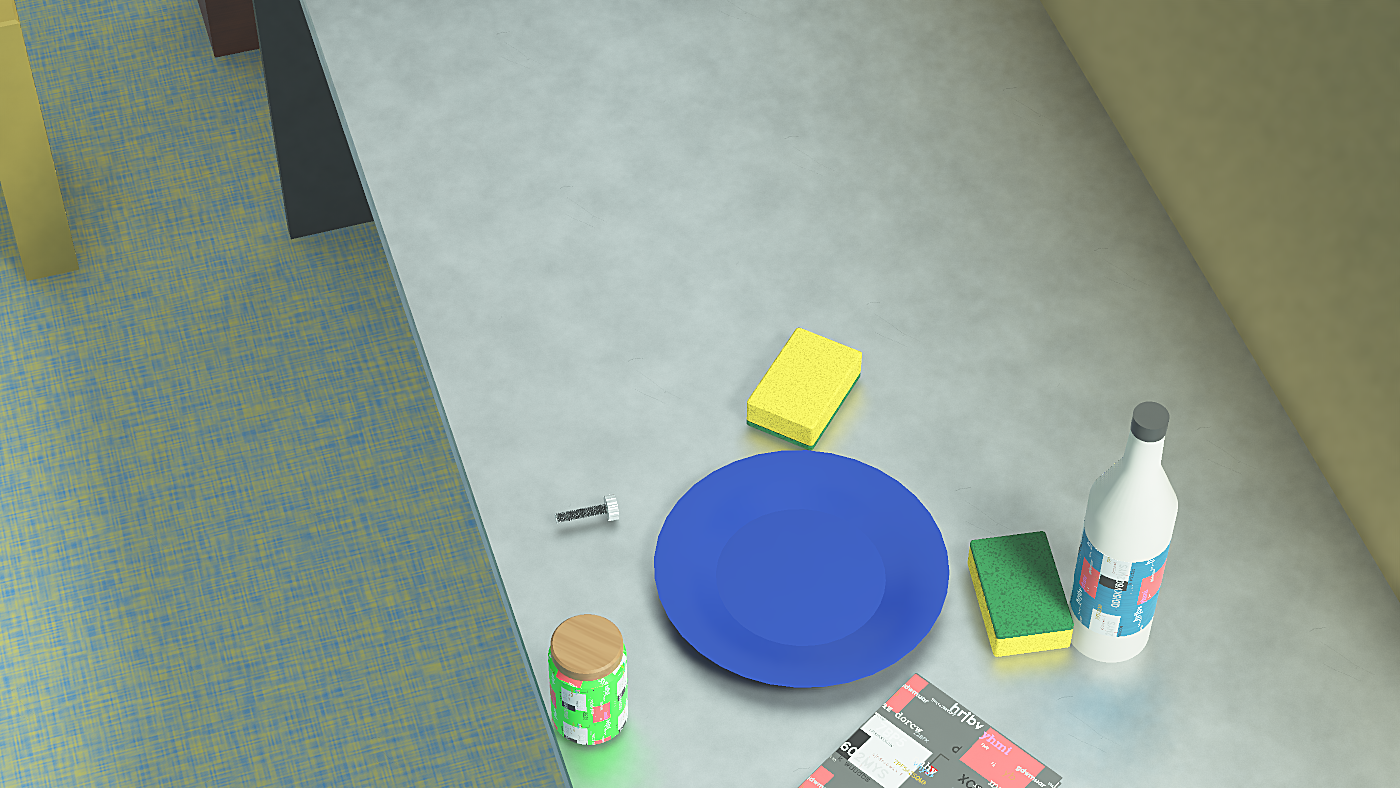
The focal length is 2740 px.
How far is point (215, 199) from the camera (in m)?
3.938
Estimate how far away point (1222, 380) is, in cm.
267.6
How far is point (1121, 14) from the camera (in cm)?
281.7
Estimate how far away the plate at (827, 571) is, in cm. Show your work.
Actual size ≈ 26.9 cm
Endpoints: (655, 550), (947, 587)
Size in pixels = √((947 - 655)² + (587 - 550)²) = 294 px
Depth = focal length × actual size / size in pixels = 2740 × 26.9 / 294 = 250.7 cm
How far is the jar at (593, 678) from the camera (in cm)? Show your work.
Actual size ≈ 6.6 cm
Endpoints: (549, 680), (626, 678)
Size in pixels = √((626 - 549)² + (680 - 678)²) = 77 px
Depth = focal length × actual size / size in pixels = 2740 × 6.6 / 77 = 234.9 cm
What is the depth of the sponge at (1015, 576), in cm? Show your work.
Actual size ≈ 11.4 cm
Endpoints: (1004, 536), (1036, 651)
Size in pixels = √((1036 - 1004)² + (651 - 536)²) = 119 px
Depth = focal length × actual size / size in pixels = 2740 × 11.4 / 119 = 262.5 cm
